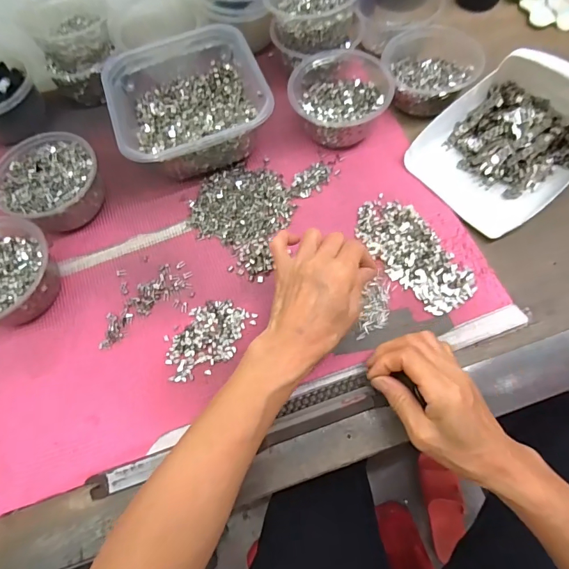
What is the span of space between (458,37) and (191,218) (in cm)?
39.4

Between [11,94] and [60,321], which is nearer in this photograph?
[60,321]

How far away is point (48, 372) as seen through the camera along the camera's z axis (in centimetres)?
39.3

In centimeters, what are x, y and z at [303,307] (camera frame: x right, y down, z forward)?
(1.5, 1.9, 32.2)

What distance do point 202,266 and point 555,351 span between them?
0.361m

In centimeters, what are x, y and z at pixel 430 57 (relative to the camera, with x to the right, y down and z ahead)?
(19.1, -29.6, 51.5)

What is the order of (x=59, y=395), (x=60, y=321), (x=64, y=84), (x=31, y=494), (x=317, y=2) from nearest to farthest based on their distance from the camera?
(x=31, y=494), (x=59, y=395), (x=60, y=321), (x=317, y=2), (x=64, y=84)

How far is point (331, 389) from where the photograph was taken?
0.362 metres

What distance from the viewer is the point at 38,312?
407 mm

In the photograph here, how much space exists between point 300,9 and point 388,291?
345mm

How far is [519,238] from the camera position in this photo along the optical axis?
42.4 centimetres

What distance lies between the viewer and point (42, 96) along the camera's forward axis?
0.529 meters

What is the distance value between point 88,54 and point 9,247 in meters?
0.263

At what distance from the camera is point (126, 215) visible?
1.550 ft

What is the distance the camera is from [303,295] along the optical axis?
0.324m

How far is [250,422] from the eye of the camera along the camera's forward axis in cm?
29.0

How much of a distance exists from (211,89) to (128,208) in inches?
7.36

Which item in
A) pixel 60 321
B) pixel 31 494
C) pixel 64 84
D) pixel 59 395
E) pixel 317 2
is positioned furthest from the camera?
pixel 64 84

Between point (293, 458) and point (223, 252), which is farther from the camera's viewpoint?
point (223, 252)

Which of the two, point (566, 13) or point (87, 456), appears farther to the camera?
point (566, 13)

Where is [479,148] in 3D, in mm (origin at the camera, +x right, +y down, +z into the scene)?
(223, -155, 450)

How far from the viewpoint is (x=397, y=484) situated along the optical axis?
0.970 m

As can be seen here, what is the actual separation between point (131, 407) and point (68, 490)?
8.6 cm
